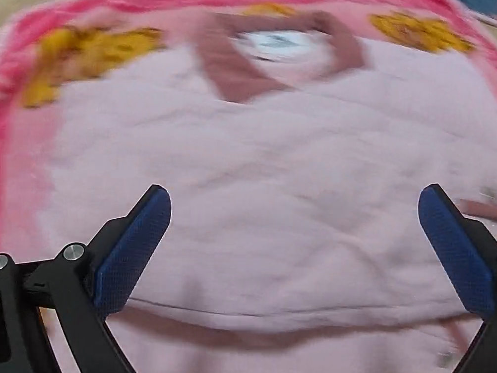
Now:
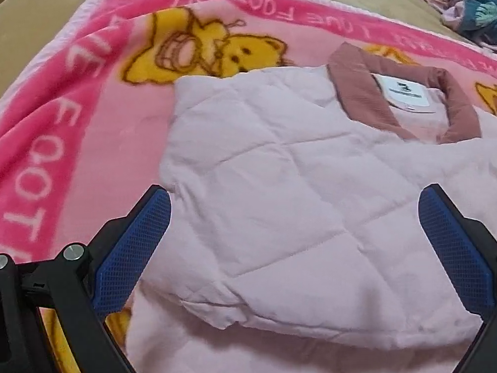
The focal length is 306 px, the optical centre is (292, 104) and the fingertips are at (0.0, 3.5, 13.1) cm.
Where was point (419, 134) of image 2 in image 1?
[292, 81]
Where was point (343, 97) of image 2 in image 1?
[206, 65]
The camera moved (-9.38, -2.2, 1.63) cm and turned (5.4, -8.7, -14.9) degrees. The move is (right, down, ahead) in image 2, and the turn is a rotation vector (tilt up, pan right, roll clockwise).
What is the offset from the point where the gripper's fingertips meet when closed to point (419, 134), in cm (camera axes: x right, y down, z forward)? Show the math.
Same point in image 1: (292, 81)
Lens distortion: too large to triangulate
Estimated depth ≈ 34.5 cm
Right of the camera ≈ 15.2 cm
Down from the camera ≈ 3.6 cm
From the fingertips = (right, down, depth) - fingertips = (15.2, 3.6, 34.5) - (0.0, 3.5, 13.1) = (15.2, 0.1, 21.4) cm
Is that point where the fingertips would close? no
